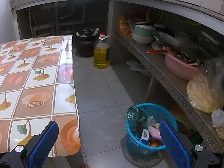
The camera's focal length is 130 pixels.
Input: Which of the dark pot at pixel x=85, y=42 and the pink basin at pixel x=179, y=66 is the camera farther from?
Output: the dark pot
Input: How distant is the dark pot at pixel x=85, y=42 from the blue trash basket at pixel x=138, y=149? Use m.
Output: approximately 1.105m
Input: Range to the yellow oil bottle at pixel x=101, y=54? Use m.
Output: approximately 1.130m
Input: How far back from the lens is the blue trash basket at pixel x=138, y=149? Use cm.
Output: approximately 51.5cm
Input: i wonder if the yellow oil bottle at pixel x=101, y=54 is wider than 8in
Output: no
